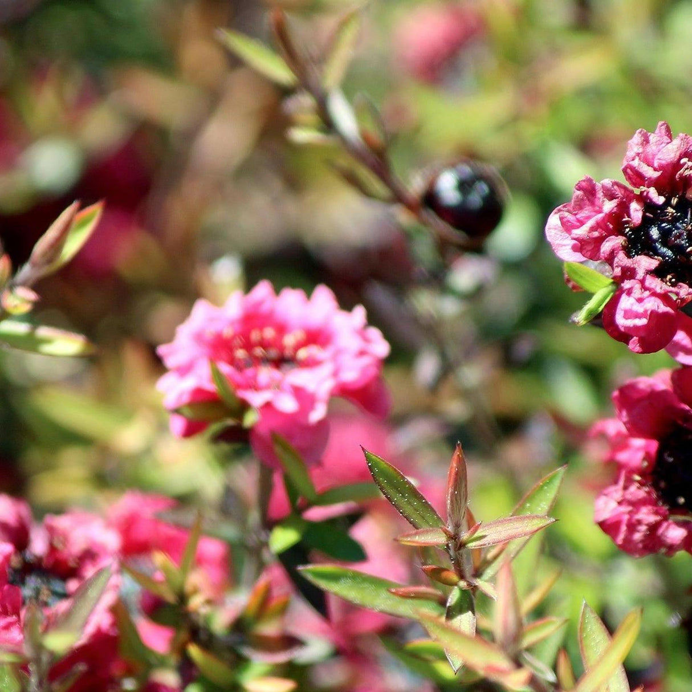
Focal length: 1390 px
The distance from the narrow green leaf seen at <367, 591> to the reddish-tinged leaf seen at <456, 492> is 0.01 meters.
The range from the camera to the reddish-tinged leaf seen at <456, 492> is 0.09 meters.
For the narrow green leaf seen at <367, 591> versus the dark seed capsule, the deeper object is the dark seed capsule.
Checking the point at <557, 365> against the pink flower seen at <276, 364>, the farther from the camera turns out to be the point at <557, 365>.
